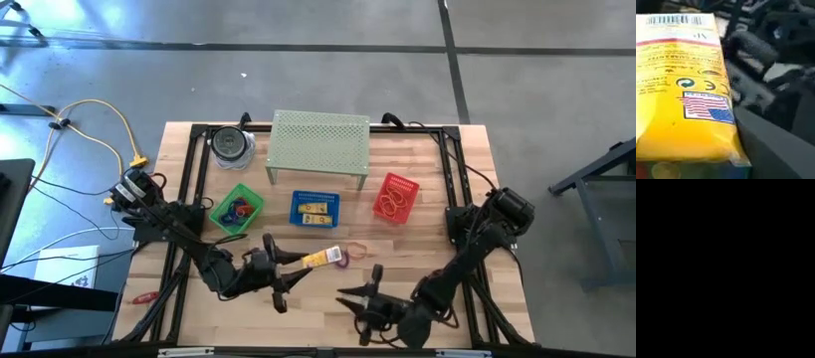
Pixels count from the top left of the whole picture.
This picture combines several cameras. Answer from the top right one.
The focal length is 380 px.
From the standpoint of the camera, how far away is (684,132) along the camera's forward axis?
91mm

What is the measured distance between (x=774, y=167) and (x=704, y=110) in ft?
0.08

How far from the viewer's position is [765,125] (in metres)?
0.10

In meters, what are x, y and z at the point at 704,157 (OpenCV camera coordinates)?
(-0.005, 0.016, 0.089)

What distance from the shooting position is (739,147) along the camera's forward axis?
0.310 ft

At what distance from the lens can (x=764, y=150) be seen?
0.292ft

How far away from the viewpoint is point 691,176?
90 mm

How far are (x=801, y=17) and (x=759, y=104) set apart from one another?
11.0 centimetres

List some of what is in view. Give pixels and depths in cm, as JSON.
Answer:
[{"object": "yellow rectangular block", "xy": [674, 103], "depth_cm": 9.9}]

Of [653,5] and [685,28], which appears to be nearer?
[685,28]

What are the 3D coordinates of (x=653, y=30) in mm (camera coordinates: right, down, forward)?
(-24, -20, 123)

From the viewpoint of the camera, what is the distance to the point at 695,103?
0.10 meters

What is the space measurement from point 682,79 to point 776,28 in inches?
9.90

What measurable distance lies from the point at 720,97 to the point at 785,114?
151 mm

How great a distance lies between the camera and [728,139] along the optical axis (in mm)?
93

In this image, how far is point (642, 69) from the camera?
0.11 meters
